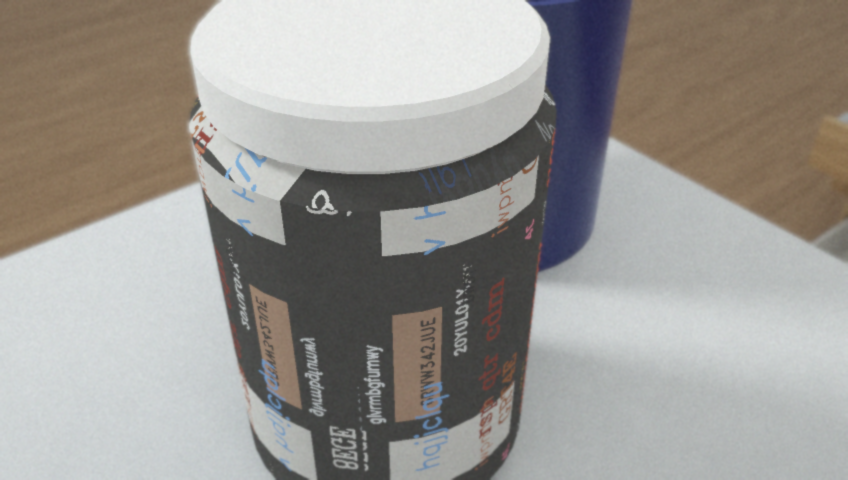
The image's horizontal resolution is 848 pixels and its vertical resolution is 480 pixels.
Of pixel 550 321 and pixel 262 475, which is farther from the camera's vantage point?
pixel 550 321

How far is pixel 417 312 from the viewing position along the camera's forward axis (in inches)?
6.92

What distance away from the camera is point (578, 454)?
0.249 m

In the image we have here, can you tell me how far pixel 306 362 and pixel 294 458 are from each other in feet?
0.138

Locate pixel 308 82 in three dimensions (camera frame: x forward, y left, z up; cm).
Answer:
(15.6, 2.2, 3.0)

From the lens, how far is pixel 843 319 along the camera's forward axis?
0.295m

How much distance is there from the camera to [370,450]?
0.204m

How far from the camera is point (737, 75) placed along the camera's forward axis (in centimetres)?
186.1

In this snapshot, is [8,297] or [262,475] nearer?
[262,475]

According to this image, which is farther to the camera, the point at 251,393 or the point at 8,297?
the point at 8,297

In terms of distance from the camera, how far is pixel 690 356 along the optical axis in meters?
0.280

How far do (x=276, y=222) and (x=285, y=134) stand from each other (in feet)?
0.065

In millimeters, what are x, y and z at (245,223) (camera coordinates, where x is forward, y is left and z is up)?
(170, 37, 3)

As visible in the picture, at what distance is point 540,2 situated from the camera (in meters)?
0.246

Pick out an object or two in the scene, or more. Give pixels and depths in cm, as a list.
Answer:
- jar [376, 225]: 15.9 cm

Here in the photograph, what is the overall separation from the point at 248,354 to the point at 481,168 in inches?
3.20

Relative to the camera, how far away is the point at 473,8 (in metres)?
0.184
